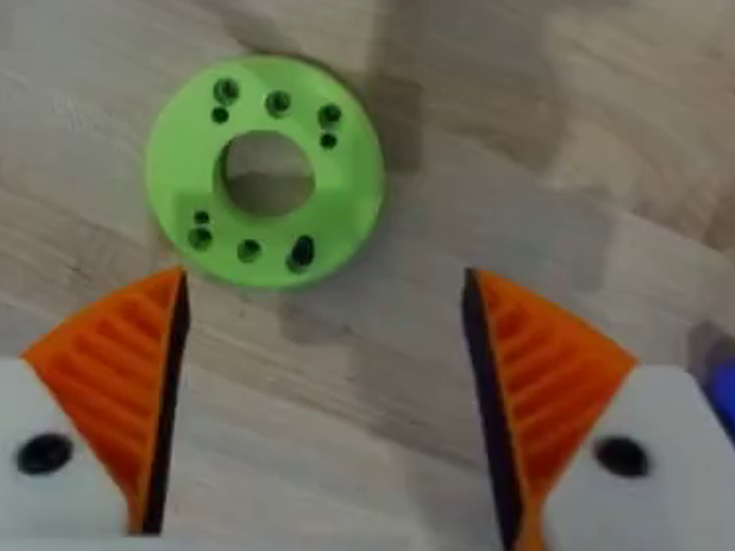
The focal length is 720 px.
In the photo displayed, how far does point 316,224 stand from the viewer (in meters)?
0.27

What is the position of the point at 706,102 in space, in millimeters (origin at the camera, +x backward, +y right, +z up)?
(-278, 127, 65)

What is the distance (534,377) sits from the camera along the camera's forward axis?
139mm

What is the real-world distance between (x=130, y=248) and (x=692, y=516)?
0.24 meters

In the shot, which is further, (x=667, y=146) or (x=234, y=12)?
(x=667, y=146)

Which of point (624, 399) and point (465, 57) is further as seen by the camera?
point (465, 57)

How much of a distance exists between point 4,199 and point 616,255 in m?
0.25

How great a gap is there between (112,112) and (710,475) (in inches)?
9.33

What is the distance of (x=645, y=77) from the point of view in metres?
0.27

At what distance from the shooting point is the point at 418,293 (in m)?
0.30

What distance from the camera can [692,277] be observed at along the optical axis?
303mm

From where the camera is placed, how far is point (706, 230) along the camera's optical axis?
296 millimetres

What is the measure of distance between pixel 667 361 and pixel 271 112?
199 mm

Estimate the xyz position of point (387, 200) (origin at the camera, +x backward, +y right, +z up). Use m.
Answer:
(-0.286, 0.007, 0.030)

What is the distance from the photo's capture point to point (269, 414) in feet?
1.05

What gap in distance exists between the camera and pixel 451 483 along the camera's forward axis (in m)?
0.34

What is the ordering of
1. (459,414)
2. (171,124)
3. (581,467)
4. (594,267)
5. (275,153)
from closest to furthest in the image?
(581,467) < (171,124) < (275,153) < (594,267) < (459,414)

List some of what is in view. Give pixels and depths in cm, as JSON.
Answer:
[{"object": "lime-green holed disc", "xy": [265, 171], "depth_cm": 27.8}]
